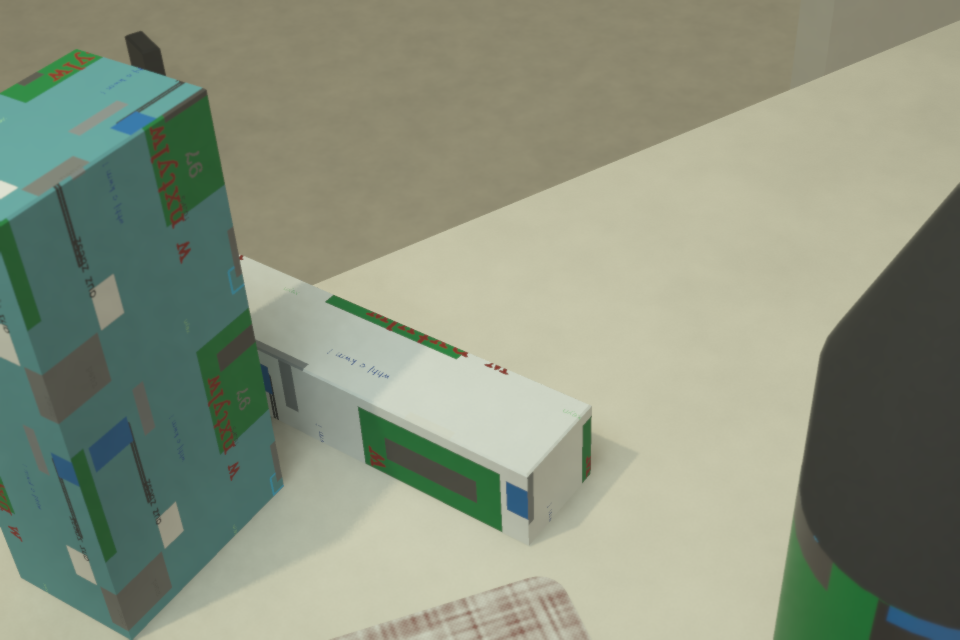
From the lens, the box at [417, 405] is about 50.5 centimeters away.
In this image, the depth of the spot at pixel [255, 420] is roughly 49.5 centimeters.
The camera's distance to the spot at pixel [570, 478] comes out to 50.9 centimeters.
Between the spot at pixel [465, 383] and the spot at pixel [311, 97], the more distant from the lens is the spot at pixel [311, 97].
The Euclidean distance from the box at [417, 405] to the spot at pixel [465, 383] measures 2.2 centimeters.
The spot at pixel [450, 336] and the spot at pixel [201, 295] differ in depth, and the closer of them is the spot at pixel [201, 295].
